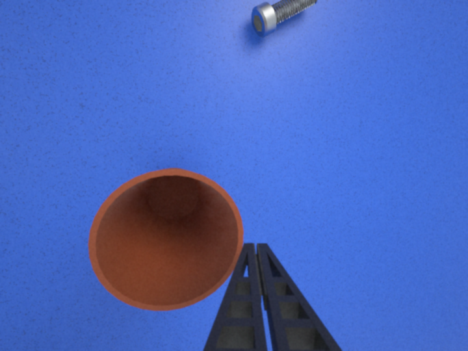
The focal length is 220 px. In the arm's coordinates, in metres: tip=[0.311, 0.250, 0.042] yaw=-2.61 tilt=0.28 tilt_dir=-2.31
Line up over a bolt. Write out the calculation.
Bolt: pixel (276, 14)
Spot straight below the gripper: (215, 195)
Gap right in the picture ≈ 0.052 m
Gap up in the picture ≈ 0.165 m
Picture right, in the arm's axes = (cos(yaw), sin(yaw)) = (cos(-2.61), sin(-2.61)) = (-0.862, -0.507)
Picture up, in the arm's axes = (-sin(yaw), cos(yaw)) = (0.507, -0.862)
Move = gap right × picture right + gap up × picture up = 0.052 × (-0.862, -0.507) + 0.165 × (0.507, -0.862) = (0.039, -0.169) m
Goal = tip + move = (0.311, 0.250) + (0.039, -0.169) = (0.350, 0.081) m
Length of the move = √(0.039² + (-0.169)²) = 0.173 m
Lined up already (within 0.02 m)? 0.173 ≥ 0.02, so no
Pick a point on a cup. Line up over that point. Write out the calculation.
Cup: pixel (166, 240)
Spot straight below the gripper: (215, 195)
Gap right in the picture ≈ -0.046 m
Gap up in the picture ≈ -0.024 m
Picture right, in the arm's axes = (cos(yaw), sin(yaw)) = (cos(-2.61), sin(-2.61)) = (-0.862, -0.507)
Picture up, in the arm's axes = (-sin(yaw), cos(yaw)) = (0.507, -0.862)
Move = gap right × picture right + gap up × picture up = -0.046 × (-0.862, -0.507) + (-0.024) × (0.507, -0.862) = (0.027, 0.044) m
Goal = tip + move = (0.311, 0.250) + (0.027, 0.044) = (0.338, 0.294) m
Length of the move = √(0.027² + 0.044²) = 0.052 m
Lined up already (within 0.02 m)? 0.052 ≥ 0.02, so no
